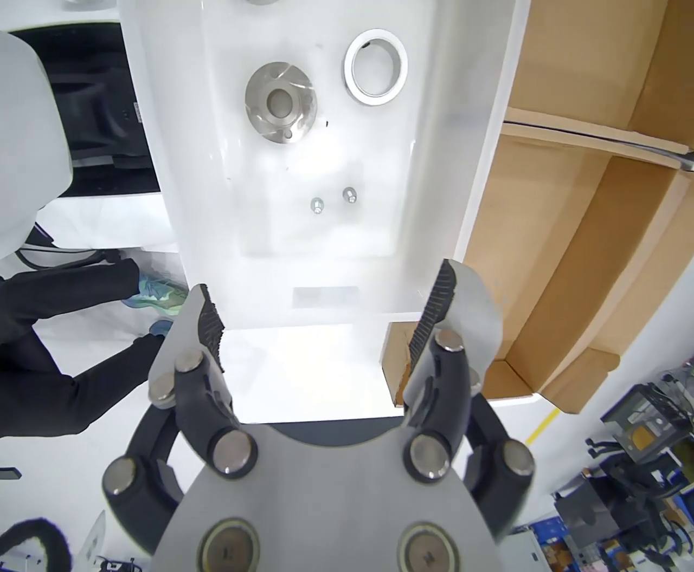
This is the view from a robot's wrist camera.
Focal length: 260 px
Tell me whether the spot at pixel (49, 447) is closer to the camera than the metal flange at pixel (279, 101).
no
Quick one: the spot at pixel (592, 494) nearer the lens than the spot at pixel (109, 79)?
no
Quick one: depth of the spot at pixel (506, 296), in cm? Leave out the unit.
33.6
